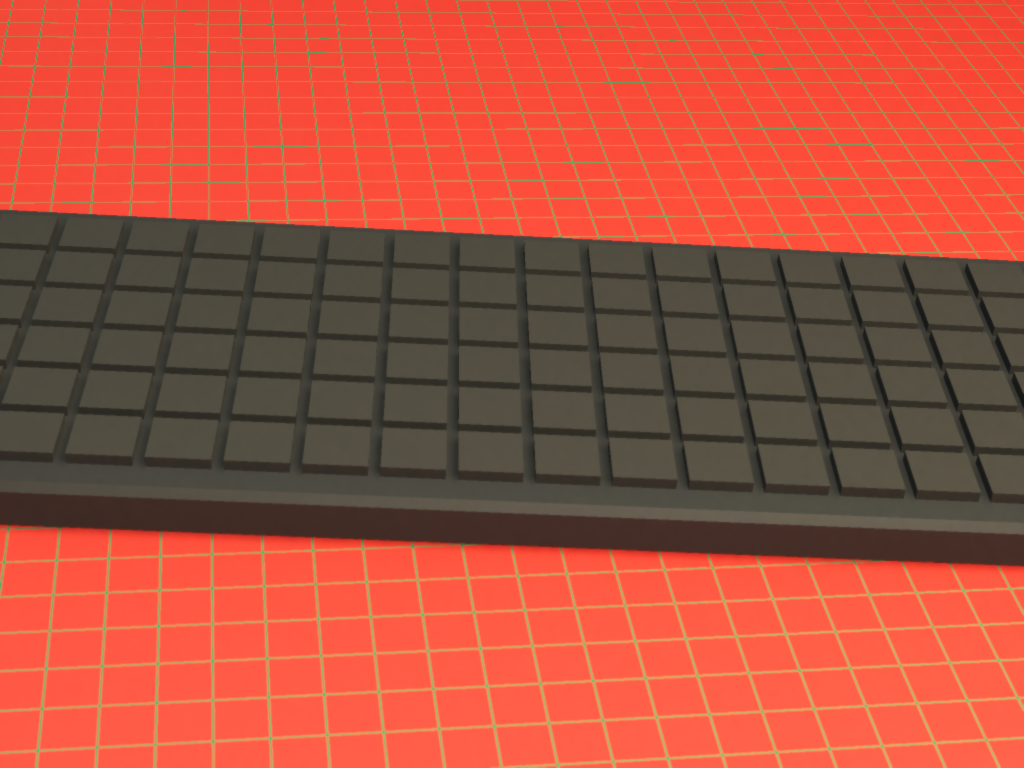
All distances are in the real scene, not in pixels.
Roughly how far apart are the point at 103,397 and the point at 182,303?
47 mm

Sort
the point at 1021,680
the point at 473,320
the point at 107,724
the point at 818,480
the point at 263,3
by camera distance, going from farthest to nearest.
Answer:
the point at 263,3 → the point at 473,320 → the point at 818,480 → the point at 1021,680 → the point at 107,724

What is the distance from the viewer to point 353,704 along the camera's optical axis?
1.294 feet

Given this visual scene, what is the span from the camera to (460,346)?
1.578 feet

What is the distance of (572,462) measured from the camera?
0.443 m

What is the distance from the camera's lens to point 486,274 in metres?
0.512

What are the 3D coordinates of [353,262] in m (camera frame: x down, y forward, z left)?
(-0.035, 0.513, 0.045)

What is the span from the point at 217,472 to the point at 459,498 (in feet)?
0.194

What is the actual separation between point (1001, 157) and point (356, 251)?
249 millimetres

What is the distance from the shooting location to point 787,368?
484 mm

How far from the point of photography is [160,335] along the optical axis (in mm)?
475

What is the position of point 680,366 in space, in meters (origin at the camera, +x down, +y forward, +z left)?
(-0.005, 0.481, -0.045)

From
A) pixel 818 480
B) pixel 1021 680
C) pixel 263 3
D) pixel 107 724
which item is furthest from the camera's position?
pixel 263 3

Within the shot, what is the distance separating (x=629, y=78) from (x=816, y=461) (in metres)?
0.252

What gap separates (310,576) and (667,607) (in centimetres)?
8.6

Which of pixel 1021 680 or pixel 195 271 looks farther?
pixel 195 271

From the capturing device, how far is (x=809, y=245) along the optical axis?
0.572m

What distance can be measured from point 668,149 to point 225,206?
0.156 metres

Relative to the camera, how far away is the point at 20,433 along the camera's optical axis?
1.434ft

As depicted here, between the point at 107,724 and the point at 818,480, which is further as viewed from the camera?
the point at 818,480

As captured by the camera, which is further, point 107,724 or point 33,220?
point 33,220

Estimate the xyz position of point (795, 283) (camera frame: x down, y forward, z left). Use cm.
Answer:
(-2.9, 52.1, -8.2)

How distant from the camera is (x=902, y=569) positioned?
0.445 metres
